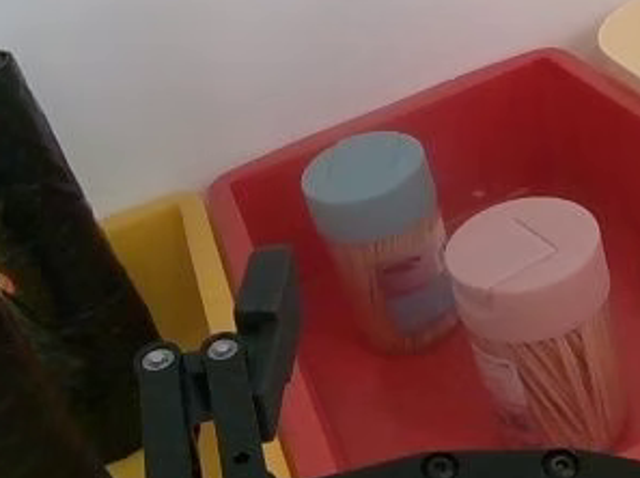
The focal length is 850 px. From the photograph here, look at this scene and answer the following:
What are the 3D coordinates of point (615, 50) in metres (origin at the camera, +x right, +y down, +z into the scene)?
(0.143, -0.091, 0.391)

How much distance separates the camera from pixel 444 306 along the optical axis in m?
0.351

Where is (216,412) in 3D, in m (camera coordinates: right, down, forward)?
(-0.017, 0.029, 0.147)

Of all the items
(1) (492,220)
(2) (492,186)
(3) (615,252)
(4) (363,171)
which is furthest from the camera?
(2) (492,186)

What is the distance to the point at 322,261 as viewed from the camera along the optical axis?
0.401 metres

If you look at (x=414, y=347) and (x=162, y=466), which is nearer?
(x=162, y=466)

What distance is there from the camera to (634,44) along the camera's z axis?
1.319ft

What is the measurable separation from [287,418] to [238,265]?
9.3 centimetres

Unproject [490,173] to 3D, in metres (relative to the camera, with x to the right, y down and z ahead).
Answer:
(0.085, -0.033, 0.417)

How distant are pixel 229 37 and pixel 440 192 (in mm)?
122

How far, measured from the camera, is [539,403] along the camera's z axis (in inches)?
10.66

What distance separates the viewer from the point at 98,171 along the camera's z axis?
1.247 ft

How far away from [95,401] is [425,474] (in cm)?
25.5

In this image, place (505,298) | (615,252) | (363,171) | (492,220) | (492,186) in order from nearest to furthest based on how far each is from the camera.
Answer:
1. (505,298)
2. (492,220)
3. (363,171)
4. (615,252)
5. (492,186)

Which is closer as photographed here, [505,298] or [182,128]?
[505,298]

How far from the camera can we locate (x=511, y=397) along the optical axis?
274mm

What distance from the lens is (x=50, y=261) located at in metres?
0.322

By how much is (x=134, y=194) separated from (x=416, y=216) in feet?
0.441

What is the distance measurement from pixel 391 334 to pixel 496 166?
115 millimetres

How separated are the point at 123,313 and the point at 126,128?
8.1 cm

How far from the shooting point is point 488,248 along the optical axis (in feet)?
0.873

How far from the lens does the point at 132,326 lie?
0.353 meters

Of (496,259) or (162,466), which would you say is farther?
(496,259)
